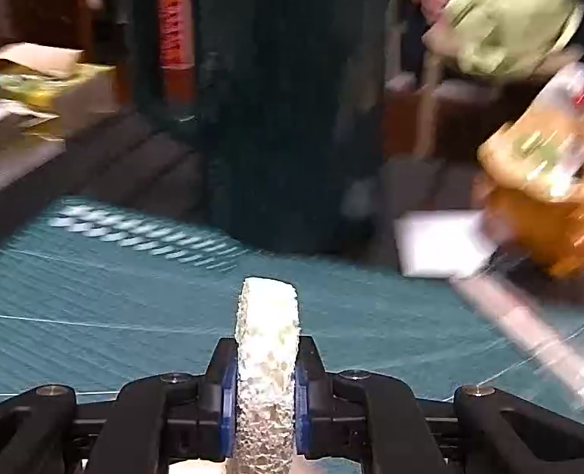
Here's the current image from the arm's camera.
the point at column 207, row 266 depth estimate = 38.8 cm.
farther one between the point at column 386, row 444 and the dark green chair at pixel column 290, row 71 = The dark green chair at pixel column 290, row 71.
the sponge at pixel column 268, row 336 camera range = 11.8 cm.
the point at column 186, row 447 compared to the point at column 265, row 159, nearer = The point at column 186, row 447.
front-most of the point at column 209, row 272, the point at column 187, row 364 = The point at column 187, row 364.
